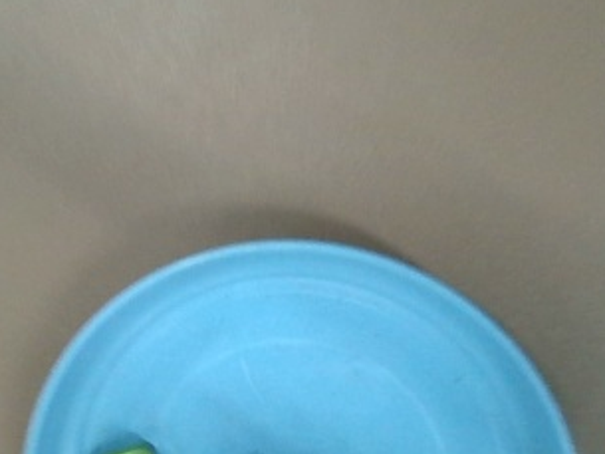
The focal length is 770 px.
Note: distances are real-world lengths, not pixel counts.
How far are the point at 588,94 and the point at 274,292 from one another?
0.423 ft

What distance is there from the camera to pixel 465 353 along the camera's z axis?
0.272 metres

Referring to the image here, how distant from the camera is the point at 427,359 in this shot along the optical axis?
27.8 cm

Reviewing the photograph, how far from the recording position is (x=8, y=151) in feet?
0.947

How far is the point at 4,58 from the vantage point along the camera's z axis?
0.285m

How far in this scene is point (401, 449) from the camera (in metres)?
0.287

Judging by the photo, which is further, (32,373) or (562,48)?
(32,373)

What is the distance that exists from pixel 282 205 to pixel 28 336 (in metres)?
0.114

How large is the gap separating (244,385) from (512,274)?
10.6cm

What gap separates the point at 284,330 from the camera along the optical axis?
28.3 centimetres

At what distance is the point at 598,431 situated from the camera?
0.947 ft

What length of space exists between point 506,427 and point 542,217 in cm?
7.5

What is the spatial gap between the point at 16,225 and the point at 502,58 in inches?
7.50

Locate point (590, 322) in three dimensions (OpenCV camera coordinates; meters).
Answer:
(0.102, 0.034, 0.285)

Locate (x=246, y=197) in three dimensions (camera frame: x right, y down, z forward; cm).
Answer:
(-2.1, -1.1, 28.6)

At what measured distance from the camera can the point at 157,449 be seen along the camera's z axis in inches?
11.57

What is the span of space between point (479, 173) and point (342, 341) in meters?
0.078

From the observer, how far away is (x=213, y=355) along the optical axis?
286 millimetres

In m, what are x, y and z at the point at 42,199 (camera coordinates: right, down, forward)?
(-0.101, -0.011, 0.290)
